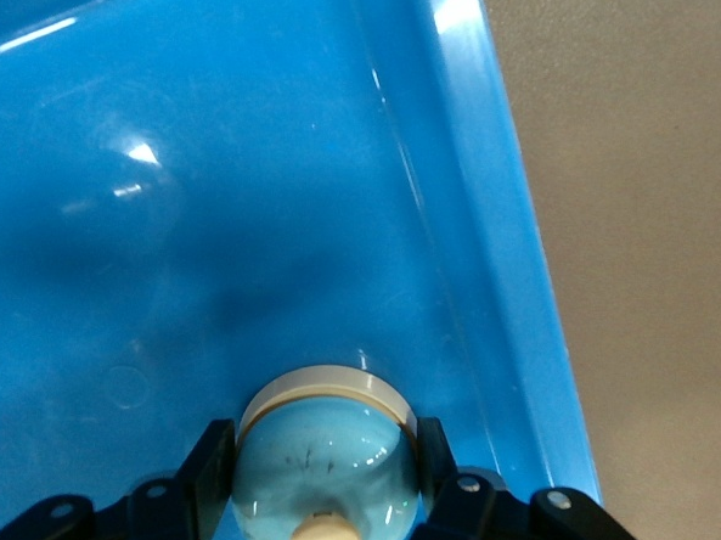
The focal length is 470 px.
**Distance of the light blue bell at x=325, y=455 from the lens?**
13.1 centimeters

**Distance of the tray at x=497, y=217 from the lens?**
11.4 centimeters

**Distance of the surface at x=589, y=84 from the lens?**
13.6 centimeters

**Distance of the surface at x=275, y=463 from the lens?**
13.2 centimeters

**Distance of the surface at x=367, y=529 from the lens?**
13.1 centimeters

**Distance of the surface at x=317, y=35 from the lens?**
12.8 centimeters

